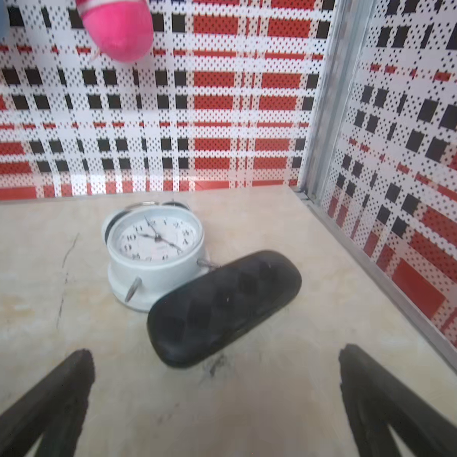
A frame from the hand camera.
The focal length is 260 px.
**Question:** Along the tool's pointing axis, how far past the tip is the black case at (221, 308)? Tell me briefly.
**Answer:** Something like 11.3 centimeters.

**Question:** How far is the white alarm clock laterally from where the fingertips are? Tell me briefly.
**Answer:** For the white alarm clock: 5.9 centimeters left.

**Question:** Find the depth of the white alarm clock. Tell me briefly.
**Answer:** Around 26.3 centimeters.

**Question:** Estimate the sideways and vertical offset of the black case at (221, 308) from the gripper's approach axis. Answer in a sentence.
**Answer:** Move 0.6 centimeters right and 7.8 centimeters down.

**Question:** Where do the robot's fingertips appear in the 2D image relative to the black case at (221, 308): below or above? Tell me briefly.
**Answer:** In the 2D image, the robot's fingertips are below the black case at (221, 308).

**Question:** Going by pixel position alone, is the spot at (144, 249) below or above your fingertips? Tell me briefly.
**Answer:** In the picture, the spot at (144, 249) is above the fingertips.

